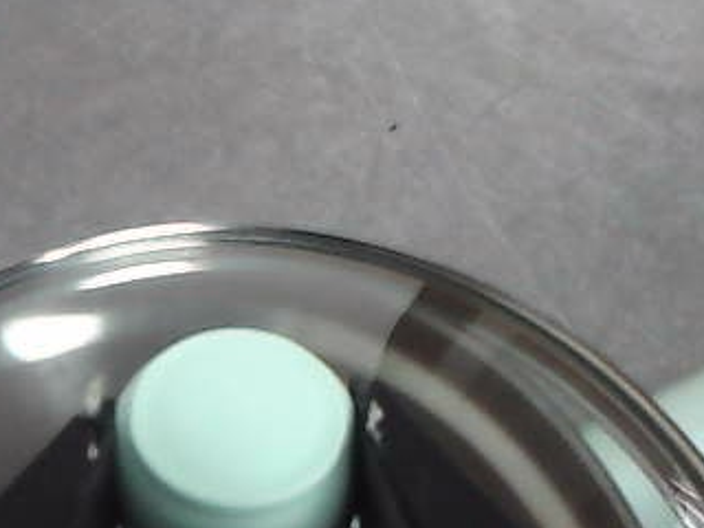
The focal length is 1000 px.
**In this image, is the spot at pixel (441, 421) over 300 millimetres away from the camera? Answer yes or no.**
No.

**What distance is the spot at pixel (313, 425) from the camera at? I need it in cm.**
About 11.5 centimetres from the camera.

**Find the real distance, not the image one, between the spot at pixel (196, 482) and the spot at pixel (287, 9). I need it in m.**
Roughly 0.459 metres in a straight line.

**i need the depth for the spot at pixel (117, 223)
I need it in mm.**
It's roughly 414 millimetres from the lens.

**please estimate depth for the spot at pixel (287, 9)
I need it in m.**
Looks like 0.537 metres.

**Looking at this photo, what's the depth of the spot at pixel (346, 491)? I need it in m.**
It's about 0.116 metres away.

